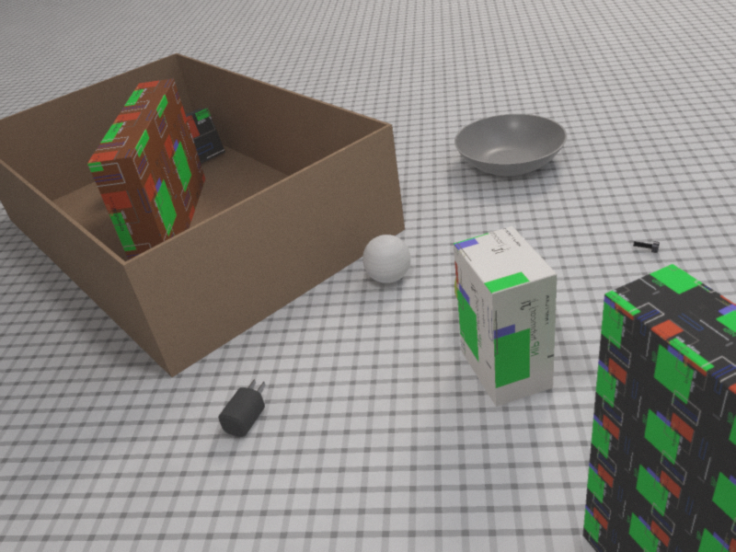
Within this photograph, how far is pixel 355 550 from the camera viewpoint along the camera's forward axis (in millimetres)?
615

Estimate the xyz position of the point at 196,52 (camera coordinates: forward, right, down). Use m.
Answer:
(1.856, -0.466, -0.605)

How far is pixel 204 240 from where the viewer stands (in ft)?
2.585

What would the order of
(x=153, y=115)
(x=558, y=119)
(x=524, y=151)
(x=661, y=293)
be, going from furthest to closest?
(x=558, y=119) > (x=524, y=151) > (x=153, y=115) > (x=661, y=293)

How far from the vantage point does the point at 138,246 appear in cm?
98.1

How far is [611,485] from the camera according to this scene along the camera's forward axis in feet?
1.694

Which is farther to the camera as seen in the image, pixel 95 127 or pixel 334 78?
pixel 334 78

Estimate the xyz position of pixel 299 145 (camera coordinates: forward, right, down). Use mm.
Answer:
(1125, -113, -214)

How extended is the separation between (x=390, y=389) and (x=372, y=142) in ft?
1.106

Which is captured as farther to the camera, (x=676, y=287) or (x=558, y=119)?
(x=558, y=119)

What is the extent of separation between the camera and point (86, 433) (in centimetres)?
77.6

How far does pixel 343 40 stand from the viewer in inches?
69.80

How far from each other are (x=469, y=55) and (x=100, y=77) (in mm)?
964

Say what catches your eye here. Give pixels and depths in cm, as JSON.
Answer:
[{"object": "plug", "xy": [242, 410], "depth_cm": 72.9}, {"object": "ball", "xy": [386, 258], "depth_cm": 88.0}, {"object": "box", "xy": [149, 168], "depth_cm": 95.9}]

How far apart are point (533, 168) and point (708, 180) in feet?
0.837

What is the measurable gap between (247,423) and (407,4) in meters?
1.556

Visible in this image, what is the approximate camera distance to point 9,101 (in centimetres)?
174.3

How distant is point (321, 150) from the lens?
1.080 metres
